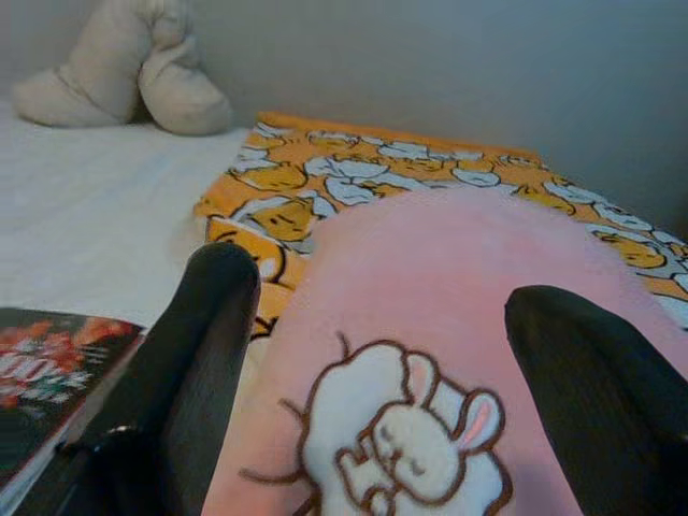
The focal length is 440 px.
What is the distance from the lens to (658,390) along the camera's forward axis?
63 millimetres

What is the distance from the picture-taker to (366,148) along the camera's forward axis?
1.042 m

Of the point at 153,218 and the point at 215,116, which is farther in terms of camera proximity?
the point at 215,116

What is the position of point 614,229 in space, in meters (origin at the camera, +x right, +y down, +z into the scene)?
(0.466, -0.054, 0.769)

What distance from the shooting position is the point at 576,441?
78mm

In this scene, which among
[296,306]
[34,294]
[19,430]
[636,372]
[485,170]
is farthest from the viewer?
[485,170]

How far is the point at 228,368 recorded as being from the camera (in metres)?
0.084

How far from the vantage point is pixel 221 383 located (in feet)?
0.264

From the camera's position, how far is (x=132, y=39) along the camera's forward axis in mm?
951

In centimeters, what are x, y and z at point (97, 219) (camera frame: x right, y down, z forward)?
(-33.6, -5.5, 58.8)

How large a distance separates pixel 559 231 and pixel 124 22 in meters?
1.030

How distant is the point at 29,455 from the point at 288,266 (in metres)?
0.238

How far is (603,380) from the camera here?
7.0cm

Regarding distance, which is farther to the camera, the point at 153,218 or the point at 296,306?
the point at 153,218

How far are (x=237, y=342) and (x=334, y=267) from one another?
0.453ft

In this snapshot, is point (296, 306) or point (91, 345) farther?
point (91, 345)

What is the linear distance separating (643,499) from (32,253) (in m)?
0.592

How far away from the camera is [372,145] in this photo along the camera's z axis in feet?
3.551

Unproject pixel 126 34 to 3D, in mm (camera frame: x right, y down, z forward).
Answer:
(-478, -486, 942)

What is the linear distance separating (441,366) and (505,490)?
46mm

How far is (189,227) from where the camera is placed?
0.599 metres

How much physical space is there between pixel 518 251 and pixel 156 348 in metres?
0.201

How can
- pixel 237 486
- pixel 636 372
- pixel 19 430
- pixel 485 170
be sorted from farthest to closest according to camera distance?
pixel 485 170, pixel 19 430, pixel 237 486, pixel 636 372
